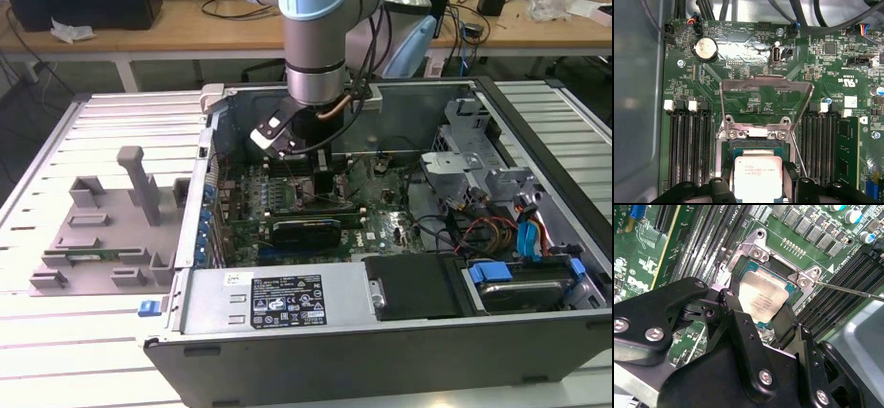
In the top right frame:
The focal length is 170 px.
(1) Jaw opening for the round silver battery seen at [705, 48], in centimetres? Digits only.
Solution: 2.4
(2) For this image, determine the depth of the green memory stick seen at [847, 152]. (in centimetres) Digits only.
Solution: 14.4
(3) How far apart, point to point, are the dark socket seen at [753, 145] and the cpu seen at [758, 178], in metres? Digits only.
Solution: 0.029
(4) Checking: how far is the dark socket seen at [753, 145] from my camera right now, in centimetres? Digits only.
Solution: 15.6
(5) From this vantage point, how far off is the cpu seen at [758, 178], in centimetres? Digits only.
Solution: 14.9
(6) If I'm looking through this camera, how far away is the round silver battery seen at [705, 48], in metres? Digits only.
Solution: 0.155
